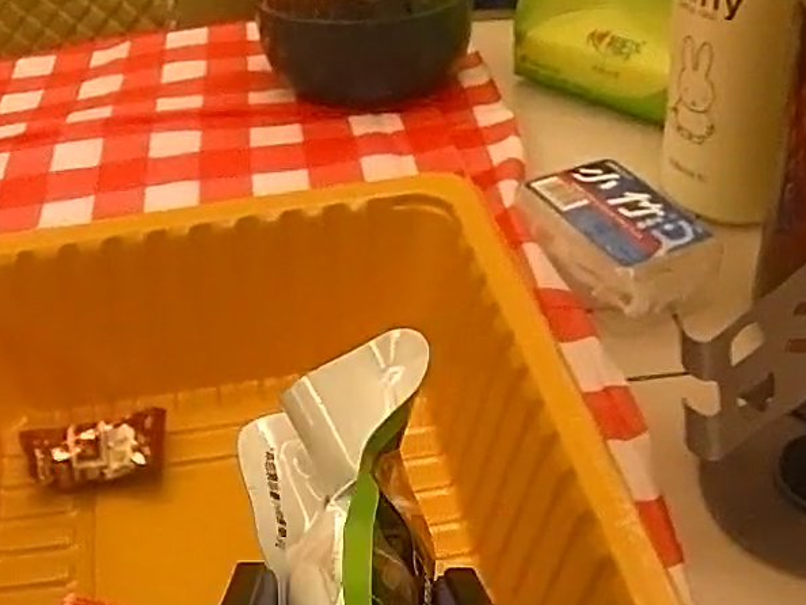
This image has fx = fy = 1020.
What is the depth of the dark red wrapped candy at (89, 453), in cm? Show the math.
Actual span ~ 4.9 cm
Edge pixels: (25, 465), (163, 440)
Span in the image = sqrt((163 - 25)**2 + (465 - 440)**2) = 140 px
Distance from the camera = focal length * actual span / span in the image = 1020 * 4.9 / 140 = 35.7 cm
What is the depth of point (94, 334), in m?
0.366
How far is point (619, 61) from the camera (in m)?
0.534
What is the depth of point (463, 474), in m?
0.328
